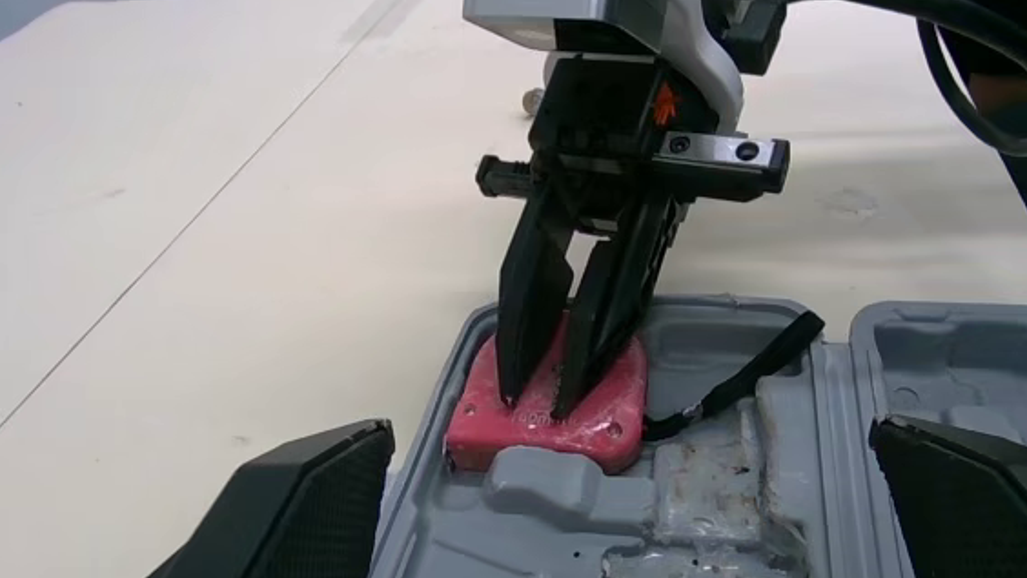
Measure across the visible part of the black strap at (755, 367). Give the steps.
True size ≈ 6.5 cm
Endpoints: (649, 440), (822, 323)
Size in the image = √((822 − 649)² + (440 − 323)²) = 209 px
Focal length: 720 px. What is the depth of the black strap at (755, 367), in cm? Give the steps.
Depth = focal length × true size / size in the image = 720 × 6.5 / 209 = 22.4 cm
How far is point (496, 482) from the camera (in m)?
0.21
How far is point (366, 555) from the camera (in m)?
0.09
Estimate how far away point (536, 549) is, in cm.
19.9
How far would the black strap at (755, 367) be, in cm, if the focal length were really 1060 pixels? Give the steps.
Depth = focal length × true size / size in the image = 1060 × 6.5 / 209 = 33.0 cm
